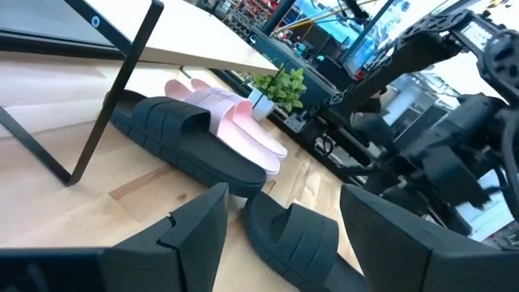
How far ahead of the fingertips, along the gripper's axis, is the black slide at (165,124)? Close to 22.7 cm.
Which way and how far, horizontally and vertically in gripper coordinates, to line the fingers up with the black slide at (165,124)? The gripper should go 13.4 cm to the left and 3.0 cm down.
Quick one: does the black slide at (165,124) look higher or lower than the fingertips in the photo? In the photo, the black slide at (165,124) appears higher than the fingertips.
